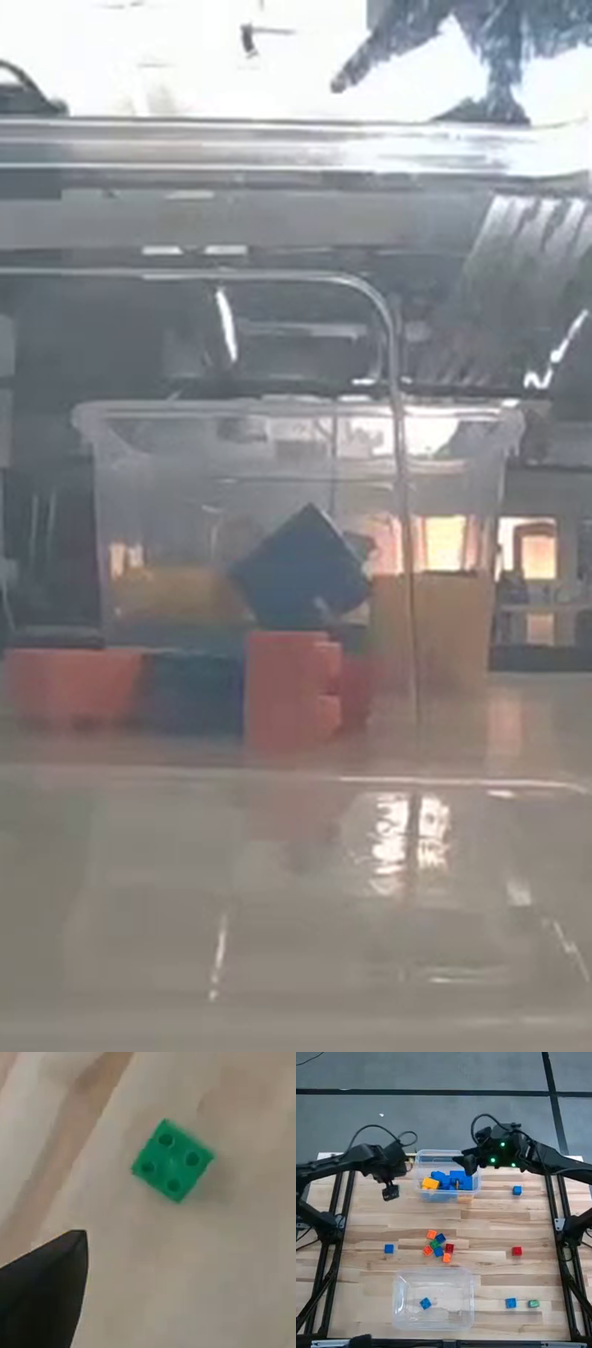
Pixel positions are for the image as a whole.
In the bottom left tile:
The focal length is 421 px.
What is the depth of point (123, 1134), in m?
0.232
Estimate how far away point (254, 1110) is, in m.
0.221
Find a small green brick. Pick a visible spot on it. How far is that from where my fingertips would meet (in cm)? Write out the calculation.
Where the fingertips would meet: at (217, 1252), depth ≈ 11.0 cm
Small green brick: at (174, 1161), depth ≈ 21.2 cm
Forward = object depth − fingertip depth = 21.2 − 11.0 = 10.2 cm
Right of the fingertips ≈ -1.2 cm
Down from the fingertips ≈ -2.8 cm
Straight-line distance = √(forward² + right² + down²) = √(10.2² + (-1.2)² + (-2.8)²) = 10.6 cm
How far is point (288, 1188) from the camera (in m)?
0.224
